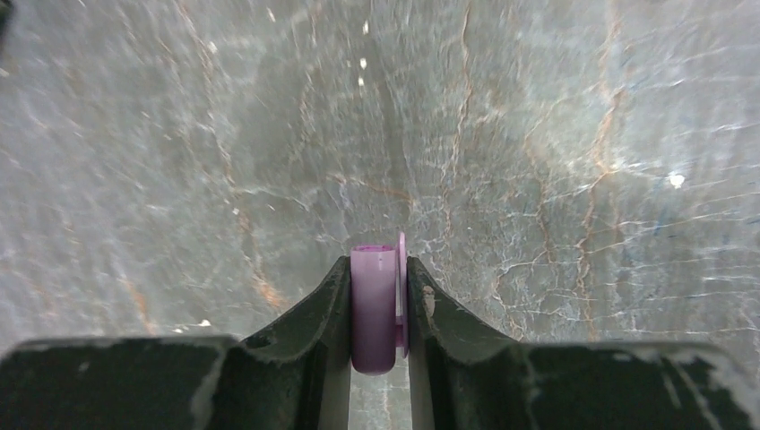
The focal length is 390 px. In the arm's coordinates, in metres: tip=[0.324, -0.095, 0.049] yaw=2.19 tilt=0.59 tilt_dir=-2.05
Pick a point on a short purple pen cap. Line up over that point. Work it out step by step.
Short purple pen cap: pixel (374, 309)
Where the gripper would land: (405, 228)
Offset right in the image ≈ 0.008 m, ignoring height (the point only appears left of the landing spot because of the viewpoint)
Offset up in the image ≈ 0.001 m
Image right, in the arm's axes = (cos(yaw), sin(yaw)) = (cos(2.19), sin(2.19)) = (-0.580, 0.814)
Image up, in the arm's axes = (-sin(yaw), cos(yaw)) = (-0.814, -0.580)
Move = offset right × image right + offset up × image up = 0.008 × (-0.580, 0.814) + 0.001 × (-0.814, -0.580) = (-0.005, 0.006) m
Goal = tip + move = (0.324, -0.095) + (-0.005, 0.006) = (0.319, -0.089) m
Distance to move = √((-0.005)² + 0.006²) = 0.008 m
Already lined up (within 0.02 m)? 0.008 < 0.02, so yes
